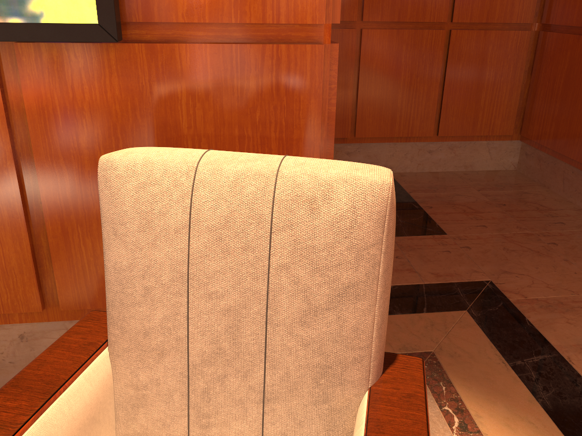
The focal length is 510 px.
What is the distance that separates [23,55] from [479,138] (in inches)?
132

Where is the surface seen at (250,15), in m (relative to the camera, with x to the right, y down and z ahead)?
(-0.10, -0.50, 1.24)

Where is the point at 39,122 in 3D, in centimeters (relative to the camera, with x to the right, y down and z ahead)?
(-63, -24, 128)

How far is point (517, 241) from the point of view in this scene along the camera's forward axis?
282 cm

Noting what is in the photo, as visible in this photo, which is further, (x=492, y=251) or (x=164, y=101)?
(x=492, y=251)

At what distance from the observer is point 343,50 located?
135 inches

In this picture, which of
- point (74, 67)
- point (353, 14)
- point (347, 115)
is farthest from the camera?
point (347, 115)

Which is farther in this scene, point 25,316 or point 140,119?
point 25,316

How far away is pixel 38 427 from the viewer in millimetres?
843

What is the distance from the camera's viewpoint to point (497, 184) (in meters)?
3.69

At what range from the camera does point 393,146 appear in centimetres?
381

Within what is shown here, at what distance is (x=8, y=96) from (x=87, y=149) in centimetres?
22

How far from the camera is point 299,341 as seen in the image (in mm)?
903

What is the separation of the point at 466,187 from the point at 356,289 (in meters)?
2.99

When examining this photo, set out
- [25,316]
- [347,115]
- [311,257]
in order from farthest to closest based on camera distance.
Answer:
[347,115], [25,316], [311,257]

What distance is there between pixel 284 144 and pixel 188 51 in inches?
13.6

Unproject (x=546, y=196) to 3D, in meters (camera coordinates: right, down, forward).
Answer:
(1.73, -0.14, 3.47)

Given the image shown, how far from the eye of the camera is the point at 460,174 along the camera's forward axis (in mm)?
3880

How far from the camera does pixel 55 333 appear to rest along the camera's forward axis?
61.9 inches

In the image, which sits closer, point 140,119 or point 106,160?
point 106,160

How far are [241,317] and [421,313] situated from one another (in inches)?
56.6

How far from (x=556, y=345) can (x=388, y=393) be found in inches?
54.1

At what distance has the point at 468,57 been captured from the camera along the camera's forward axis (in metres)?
3.56
